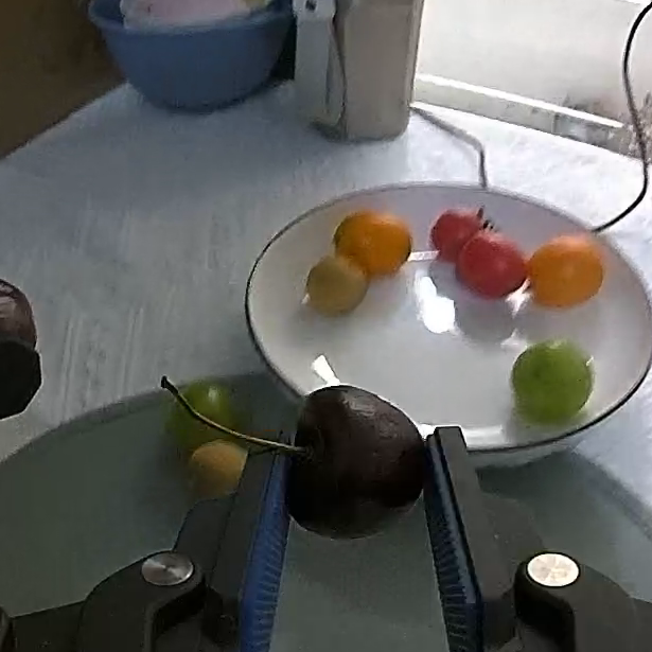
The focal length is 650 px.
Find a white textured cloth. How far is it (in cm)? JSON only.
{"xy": [131, 225], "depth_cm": 36.7}
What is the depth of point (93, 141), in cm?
44.5
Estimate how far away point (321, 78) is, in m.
0.40
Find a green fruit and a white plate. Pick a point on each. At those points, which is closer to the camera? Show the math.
Green fruit: at (550, 373), depth ≈ 23.6 cm
White plate: at (438, 349), depth ≈ 28.5 cm
Depths: 23.6 < 28.5
Answer: green fruit
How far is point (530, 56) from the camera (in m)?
1.78
